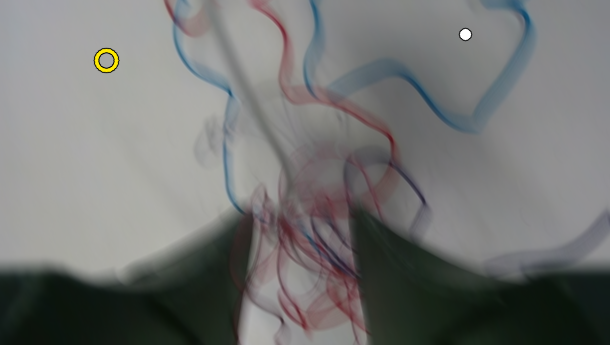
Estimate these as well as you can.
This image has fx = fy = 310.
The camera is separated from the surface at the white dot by 6.0 inches.
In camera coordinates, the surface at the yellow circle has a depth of 7.7 inches.
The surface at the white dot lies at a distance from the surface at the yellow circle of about 8.3 inches.
